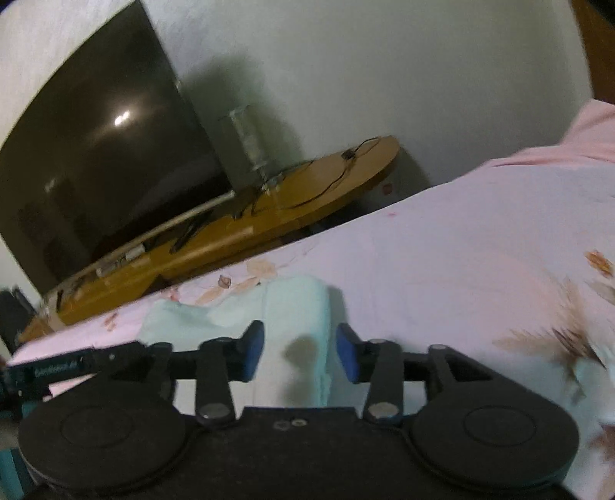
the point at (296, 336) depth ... 8 inches
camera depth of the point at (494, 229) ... 9 inches
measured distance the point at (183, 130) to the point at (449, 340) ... 30 inches
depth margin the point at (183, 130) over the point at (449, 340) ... 19 inches
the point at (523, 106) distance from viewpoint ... 31 inches
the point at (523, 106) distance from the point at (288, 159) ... 40 inches
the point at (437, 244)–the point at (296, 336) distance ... 6 inches
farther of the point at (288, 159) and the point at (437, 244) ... the point at (288, 159)
